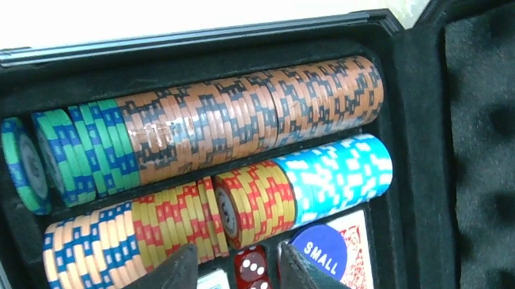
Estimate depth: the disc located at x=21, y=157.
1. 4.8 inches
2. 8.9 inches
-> 1.
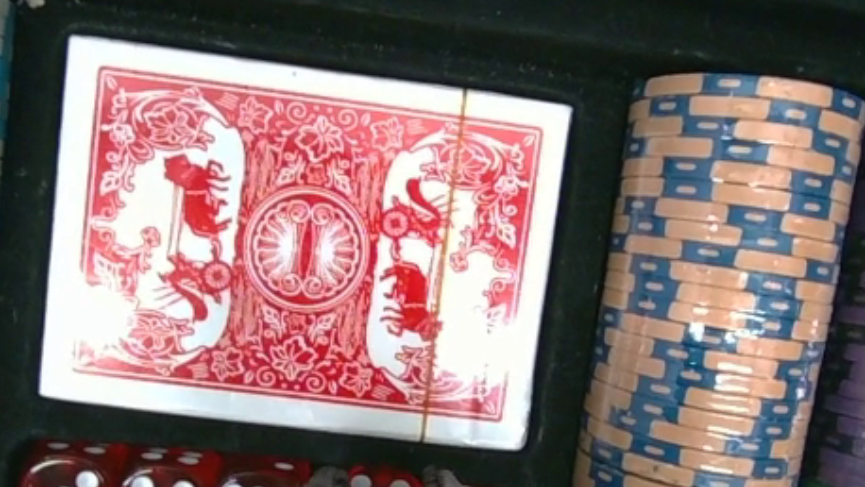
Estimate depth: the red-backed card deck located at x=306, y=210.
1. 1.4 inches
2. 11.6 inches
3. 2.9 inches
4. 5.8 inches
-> 4.
